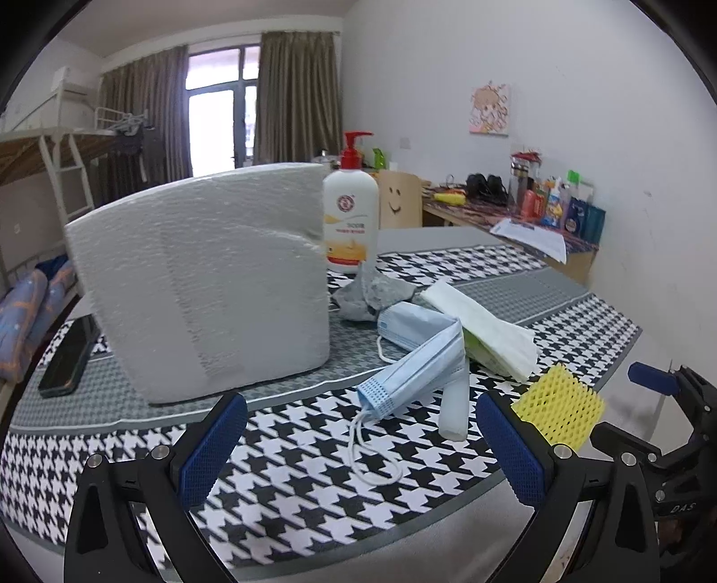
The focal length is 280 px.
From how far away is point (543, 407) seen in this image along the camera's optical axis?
0.17 metres

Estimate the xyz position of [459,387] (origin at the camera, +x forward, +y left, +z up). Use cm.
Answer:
(20.3, -7.7, -5.9)

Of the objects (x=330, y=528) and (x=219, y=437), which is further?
(x=330, y=528)

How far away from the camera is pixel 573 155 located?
0.73m

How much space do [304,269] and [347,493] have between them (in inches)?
5.64

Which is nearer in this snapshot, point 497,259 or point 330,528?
point 330,528

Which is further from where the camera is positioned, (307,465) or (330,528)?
(307,465)

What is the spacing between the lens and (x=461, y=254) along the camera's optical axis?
47.9 cm

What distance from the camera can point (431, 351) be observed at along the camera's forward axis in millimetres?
179

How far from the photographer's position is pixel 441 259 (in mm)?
443

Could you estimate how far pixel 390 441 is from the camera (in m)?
0.17

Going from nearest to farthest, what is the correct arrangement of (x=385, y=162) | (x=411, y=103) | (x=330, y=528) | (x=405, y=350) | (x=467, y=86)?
1. (x=330, y=528)
2. (x=405, y=350)
3. (x=467, y=86)
4. (x=411, y=103)
5. (x=385, y=162)

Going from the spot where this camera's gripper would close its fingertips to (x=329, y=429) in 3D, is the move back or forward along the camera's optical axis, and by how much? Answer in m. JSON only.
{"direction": "forward", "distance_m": 0.049}

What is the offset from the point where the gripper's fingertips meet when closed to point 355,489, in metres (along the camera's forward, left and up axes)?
(0.011, 0.003, -0.072)

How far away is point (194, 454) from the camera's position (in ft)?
0.21

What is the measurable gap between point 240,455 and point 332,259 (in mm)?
284

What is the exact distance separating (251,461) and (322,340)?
4.18 inches

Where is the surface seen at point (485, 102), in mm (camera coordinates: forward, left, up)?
(1033, -654, 1114)

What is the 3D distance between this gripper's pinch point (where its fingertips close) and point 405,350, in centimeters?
12.8

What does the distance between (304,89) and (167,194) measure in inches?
145.27

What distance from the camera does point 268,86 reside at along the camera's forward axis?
2.38 meters

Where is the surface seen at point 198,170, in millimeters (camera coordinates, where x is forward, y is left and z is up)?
(2755, 2098, 1827)

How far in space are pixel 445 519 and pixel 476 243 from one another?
537 millimetres

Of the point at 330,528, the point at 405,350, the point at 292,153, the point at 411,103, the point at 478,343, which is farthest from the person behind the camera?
the point at 292,153

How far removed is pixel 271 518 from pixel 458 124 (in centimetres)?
180.8

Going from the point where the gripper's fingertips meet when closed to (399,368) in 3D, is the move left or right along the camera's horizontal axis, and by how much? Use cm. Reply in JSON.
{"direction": "right", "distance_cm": 2.5}

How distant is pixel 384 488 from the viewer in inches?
5.61
